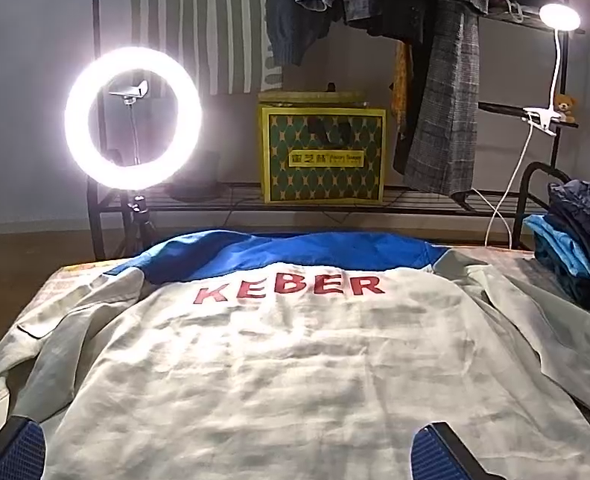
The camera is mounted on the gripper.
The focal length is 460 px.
Question: So which is further, the surface at (x=499, y=411) or the surface at (x=166, y=226)? Return JSON.
Answer: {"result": "surface at (x=166, y=226)"}

Question: So which is further, the surface at (x=583, y=39) or the surface at (x=536, y=459)? Return JSON.
Answer: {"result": "surface at (x=583, y=39)"}

Question: So which is further, the surface at (x=73, y=452) or the surface at (x=480, y=387)? Return JSON.
Answer: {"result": "surface at (x=480, y=387)"}

Question: Need depth of the surface at (x=65, y=65) from the camera. (Unit: cm) Return JSON.
Answer: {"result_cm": 143.6}

Question: Not the pixel distance, the real one: how far is the surface at (x=166, y=226) from the surface at (x=536, y=459) in cm? Return JSON.
Answer: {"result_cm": 117.9}

